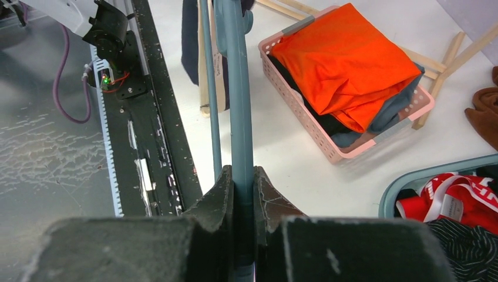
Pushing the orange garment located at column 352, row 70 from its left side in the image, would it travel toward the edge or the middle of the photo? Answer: the edge
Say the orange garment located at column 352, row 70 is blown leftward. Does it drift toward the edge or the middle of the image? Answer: the middle
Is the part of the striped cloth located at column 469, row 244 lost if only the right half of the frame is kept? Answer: no
